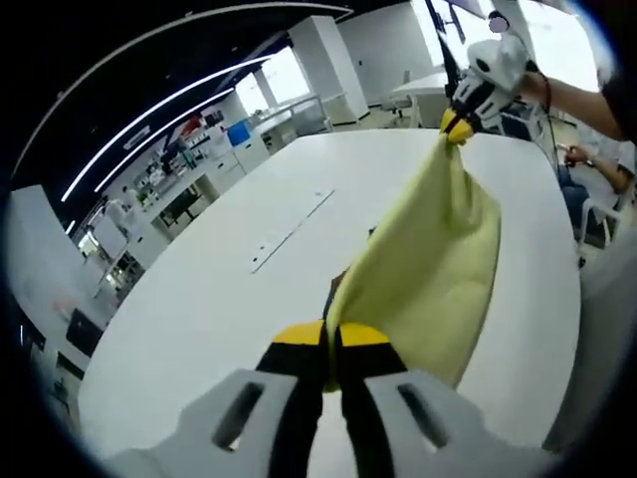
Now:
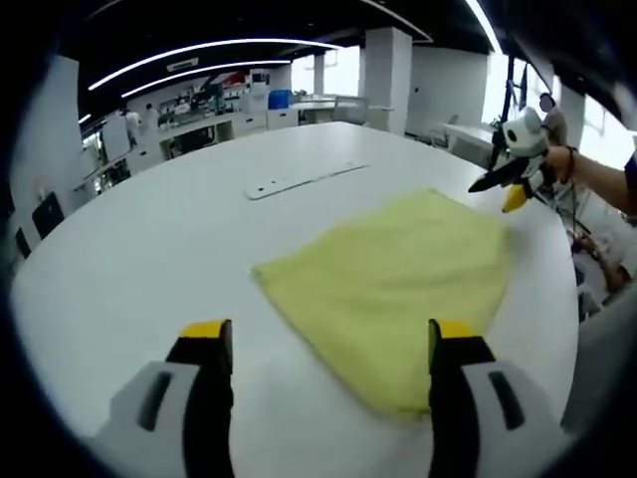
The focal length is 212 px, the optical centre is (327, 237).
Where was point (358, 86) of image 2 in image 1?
[306, 82]
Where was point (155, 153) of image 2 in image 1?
[151, 234]
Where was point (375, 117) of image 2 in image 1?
[333, 107]
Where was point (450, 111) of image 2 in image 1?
[399, 69]
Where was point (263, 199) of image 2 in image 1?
[261, 268]
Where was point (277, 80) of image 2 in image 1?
[229, 111]
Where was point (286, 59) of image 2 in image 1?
[228, 88]
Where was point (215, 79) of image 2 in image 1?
[172, 135]
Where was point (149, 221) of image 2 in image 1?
[181, 319]
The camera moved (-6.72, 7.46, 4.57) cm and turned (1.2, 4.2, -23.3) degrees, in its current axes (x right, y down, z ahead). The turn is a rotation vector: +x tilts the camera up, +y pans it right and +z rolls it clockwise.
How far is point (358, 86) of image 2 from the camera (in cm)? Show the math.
In image 1: (306, 82)
Lens distortion: too large to triangulate
Depth ~ 420.1 cm
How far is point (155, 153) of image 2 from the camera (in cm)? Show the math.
In image 1: (151, 234)
Lens distortion: too large to triangulate
Depth ~ 136.1 cm
